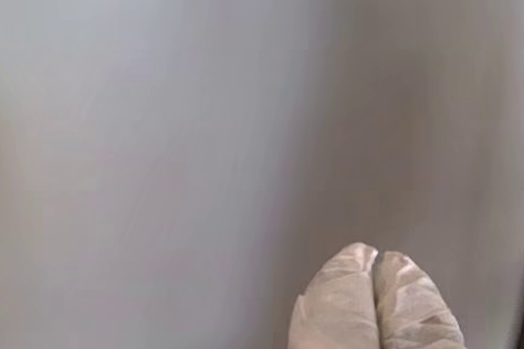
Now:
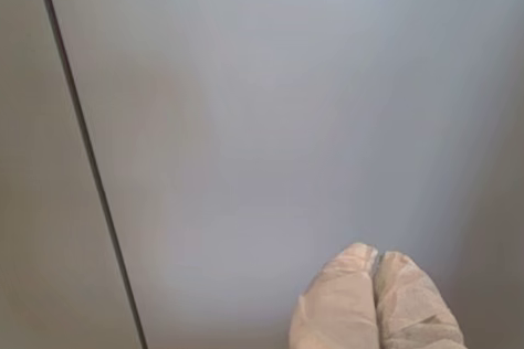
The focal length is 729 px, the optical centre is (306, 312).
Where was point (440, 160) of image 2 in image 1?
[169, 269]
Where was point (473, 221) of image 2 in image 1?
[228, 319]
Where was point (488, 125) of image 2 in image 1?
[212, 221]
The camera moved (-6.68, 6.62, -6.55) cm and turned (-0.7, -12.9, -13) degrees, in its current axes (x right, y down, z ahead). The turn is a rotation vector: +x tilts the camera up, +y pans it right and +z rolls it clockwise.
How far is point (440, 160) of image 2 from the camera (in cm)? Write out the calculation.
In image 1: (169, 269)
Lens distortion: small
With the camera's turn undone = (169, 269) rotated by (0.7, 12.9, 13) degrees = (347, 250)
Disparity in x = 347 - 440 = -93 px
Pixels from centre = 347 - 306 = 41 px
Depth = (focal length * move right - pixels from centre * move ahead) / disparity = (729 * (-6.68) - 41 * (-6.55)) / (-93) = (-4869.72 - (-268.55)) / (-93) = -4601.17 / (-93) = 49.5 cm
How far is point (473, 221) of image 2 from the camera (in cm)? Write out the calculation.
In image 1: (228, 319)
Lens distortion: small
With the camera's turn undone = (228, 319) rotated by (0.7, 12.9, 13) degrees = (393, 311)
Disparity in y = 311 - 221 = 90 px
Pixels from centre = 311 - 312 = -1 px
Depth = (focal length * move down - pixels from centre * move ahead) / disparity = (729 * 6.62 - (-1) * (-6.55)) / 90 = (4825.98 - 6.55) / 90 = 4819.43 / 90 = 53.5 cm
